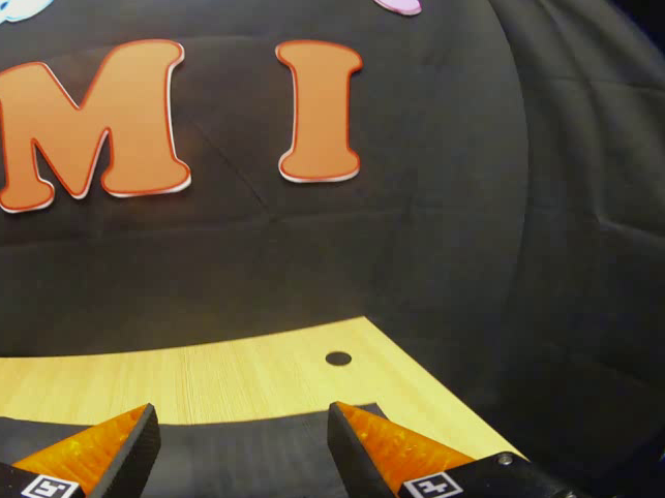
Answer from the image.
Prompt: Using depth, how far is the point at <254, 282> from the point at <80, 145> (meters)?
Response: 0.454 meters

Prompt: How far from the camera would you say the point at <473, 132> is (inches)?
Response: 27.6 inches

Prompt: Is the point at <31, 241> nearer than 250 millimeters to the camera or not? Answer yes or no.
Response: no

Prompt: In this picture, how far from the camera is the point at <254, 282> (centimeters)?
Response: 66.2 centimeters

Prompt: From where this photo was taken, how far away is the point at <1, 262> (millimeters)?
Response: 415 millimeters

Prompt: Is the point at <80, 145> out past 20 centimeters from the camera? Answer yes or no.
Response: yes

